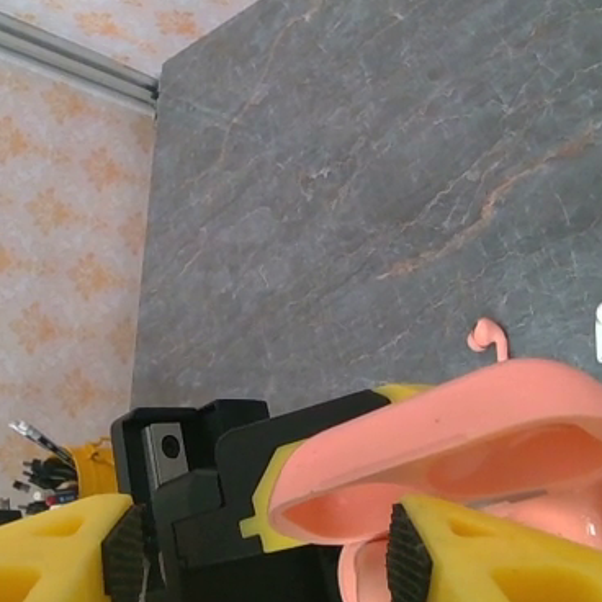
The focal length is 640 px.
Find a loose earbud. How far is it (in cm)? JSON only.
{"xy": [486, 334], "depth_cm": 39.9}
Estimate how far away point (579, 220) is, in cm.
37.5
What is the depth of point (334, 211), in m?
0.531
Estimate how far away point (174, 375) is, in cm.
67.2
